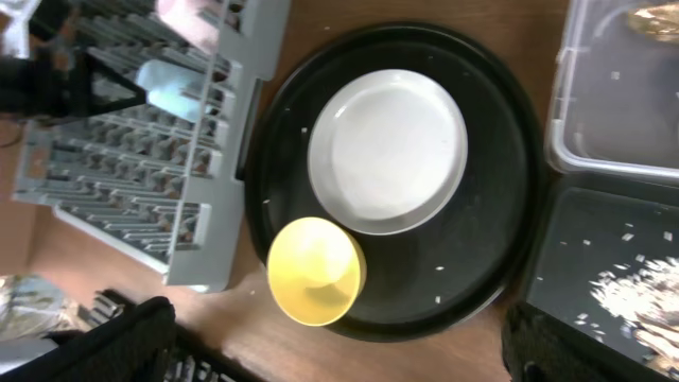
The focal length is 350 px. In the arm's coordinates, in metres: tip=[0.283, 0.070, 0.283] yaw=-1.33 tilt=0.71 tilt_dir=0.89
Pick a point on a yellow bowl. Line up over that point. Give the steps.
Yellow bowl: at (316, 260)
Going straight down, the gripper lands at: (469, 254)
Gap right in the image: about -0.183 m
Gap up in the image: about -0.014 m
Image right, in the arm's axes = (cos(yaw), sin(yaw)) = (cos(-1.33), sin(-1.33)) = (0.238, -0.971)
Image up, in the arm's axes = (-sin(yaw), cos(yaw)) = (0.971, 0.238)
Move = gap right * image right + gap up * image up = -0.183 * (0.238, -0.971) + (-0.014) * (0.971, 0.238) = (-0.057, 0.174) m
New position = tip + move = (0.283, 0.070) + (-0.057, 0.174) = (0.226, 0.244) m
Distance to move = sqrt((-0.057)^2 + 0.174^2) = 0.183 m
Already lined up (within 0.02 m)? 0.183 >= 0.02, so no
